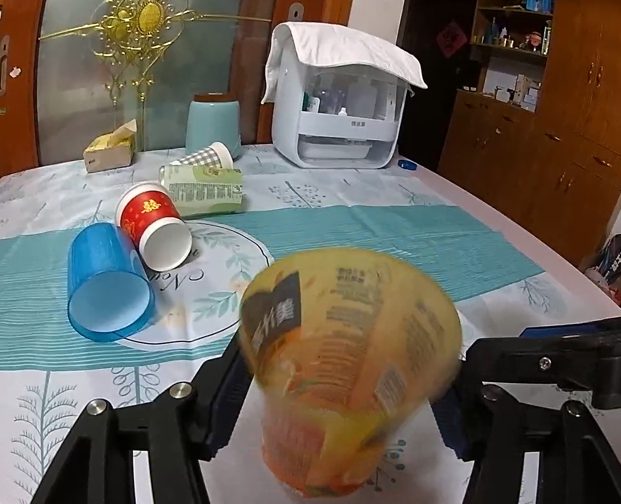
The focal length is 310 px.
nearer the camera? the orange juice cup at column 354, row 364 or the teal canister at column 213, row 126 the orange juice cup
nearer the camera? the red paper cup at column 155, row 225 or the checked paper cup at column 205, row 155 the red paper cup
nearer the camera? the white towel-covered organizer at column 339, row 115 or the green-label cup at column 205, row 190 the green-label cup
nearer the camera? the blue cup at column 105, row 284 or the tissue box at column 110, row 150 the blue cup
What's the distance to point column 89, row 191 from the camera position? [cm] 41.1 centimetres
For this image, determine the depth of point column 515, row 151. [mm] 1518 millimetres
